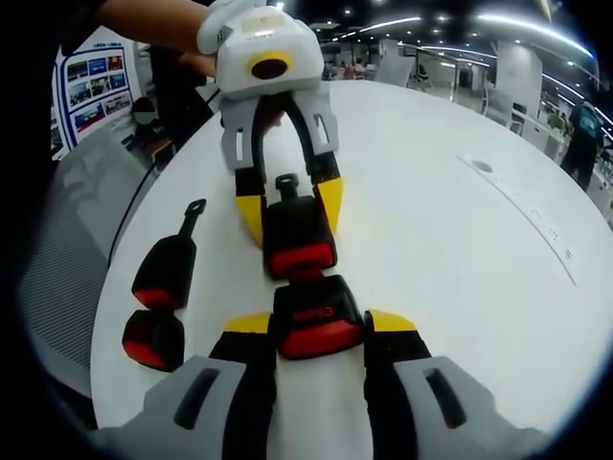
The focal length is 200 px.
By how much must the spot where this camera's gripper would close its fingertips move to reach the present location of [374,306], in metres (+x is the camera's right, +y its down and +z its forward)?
(0.038, -0.007, 0.003)

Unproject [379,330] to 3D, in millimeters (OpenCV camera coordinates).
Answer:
(31, 48, 82)

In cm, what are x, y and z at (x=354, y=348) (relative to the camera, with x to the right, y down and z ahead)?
(2.6, 7.6, 10.9)

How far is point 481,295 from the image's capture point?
4.48 inches

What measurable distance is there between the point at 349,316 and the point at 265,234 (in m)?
0.088

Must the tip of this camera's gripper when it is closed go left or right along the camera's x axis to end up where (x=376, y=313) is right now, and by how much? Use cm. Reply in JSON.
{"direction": "right", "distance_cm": 3.0}

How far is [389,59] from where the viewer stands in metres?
1.191

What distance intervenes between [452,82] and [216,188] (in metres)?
5.967

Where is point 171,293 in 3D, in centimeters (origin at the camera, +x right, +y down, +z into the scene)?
(-11.0, 5.3, 12.4)

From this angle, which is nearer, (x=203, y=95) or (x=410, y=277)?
(x=410, y=277)

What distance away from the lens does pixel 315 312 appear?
0.106 m

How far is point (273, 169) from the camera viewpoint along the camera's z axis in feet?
0.933

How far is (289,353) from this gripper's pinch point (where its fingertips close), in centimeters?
3.5

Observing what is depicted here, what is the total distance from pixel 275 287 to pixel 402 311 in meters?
0.095

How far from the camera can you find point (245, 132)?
14.4 centimetres

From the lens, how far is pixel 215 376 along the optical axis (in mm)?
51

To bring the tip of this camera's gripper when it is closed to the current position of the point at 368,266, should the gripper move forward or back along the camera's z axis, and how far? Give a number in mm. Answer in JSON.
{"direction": "forward", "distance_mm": 27}

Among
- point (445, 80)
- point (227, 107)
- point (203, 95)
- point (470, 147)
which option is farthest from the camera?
point (445, 80)

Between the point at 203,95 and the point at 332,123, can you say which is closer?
the point at 332,123

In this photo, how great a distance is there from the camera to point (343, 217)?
0.641ft

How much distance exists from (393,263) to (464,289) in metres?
0.066

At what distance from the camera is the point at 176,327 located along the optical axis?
4.52 inches

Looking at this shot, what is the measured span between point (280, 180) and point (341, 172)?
0.265 feet

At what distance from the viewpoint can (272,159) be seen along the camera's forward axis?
0.312 m

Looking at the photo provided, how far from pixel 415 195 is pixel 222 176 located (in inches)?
10.84

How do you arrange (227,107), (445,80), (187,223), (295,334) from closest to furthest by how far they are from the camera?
(295,334) < (227,107) < (187,223) < (445,80)

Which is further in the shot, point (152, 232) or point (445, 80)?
point (445, 80)
